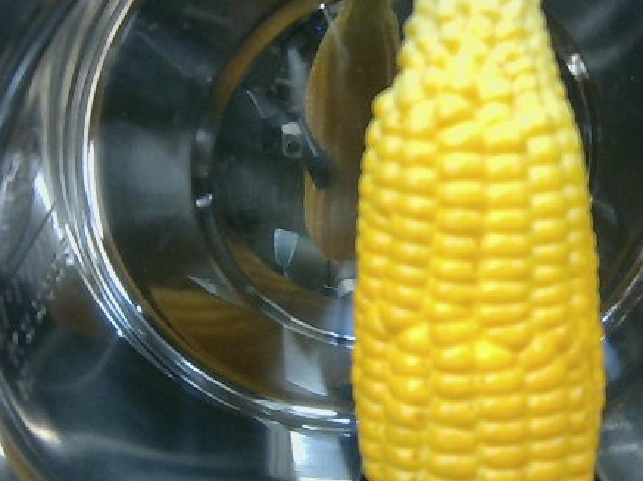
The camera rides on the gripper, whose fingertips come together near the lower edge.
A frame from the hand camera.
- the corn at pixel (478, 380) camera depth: 0.107 metres
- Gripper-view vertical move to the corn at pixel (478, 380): up
